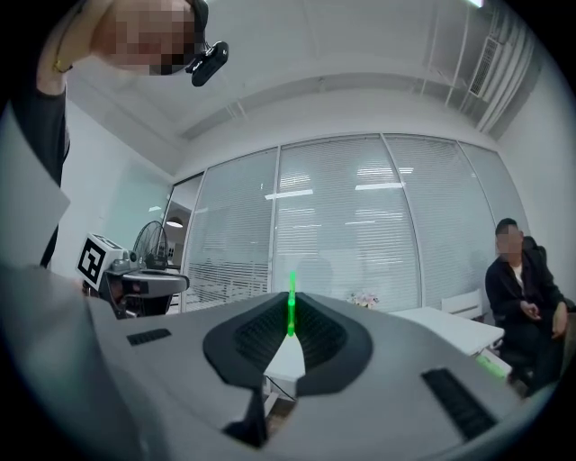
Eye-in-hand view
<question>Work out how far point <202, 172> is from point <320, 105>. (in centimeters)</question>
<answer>Somewhere around 184.2 centimeters.</answer>
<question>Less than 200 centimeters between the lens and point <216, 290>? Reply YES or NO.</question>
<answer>YES</answer>
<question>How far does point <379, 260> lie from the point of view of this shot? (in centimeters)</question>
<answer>Depth: 81.5 centimeters.</answer>
